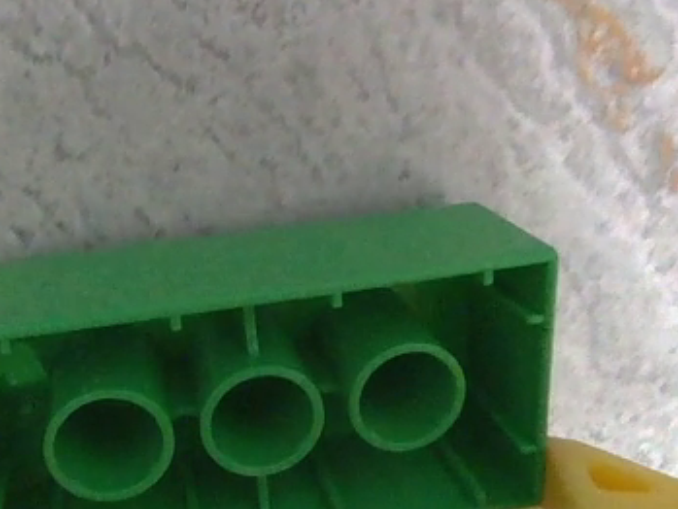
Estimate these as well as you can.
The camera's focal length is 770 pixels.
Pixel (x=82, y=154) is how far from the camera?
87 millimetres.

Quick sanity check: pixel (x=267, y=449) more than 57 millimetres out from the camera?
Yep.

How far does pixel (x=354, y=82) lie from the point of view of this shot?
93 millimetres.

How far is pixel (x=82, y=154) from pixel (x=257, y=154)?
21 millimetres.

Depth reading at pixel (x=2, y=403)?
86 millimetres.

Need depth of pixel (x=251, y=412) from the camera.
88 millimetres.

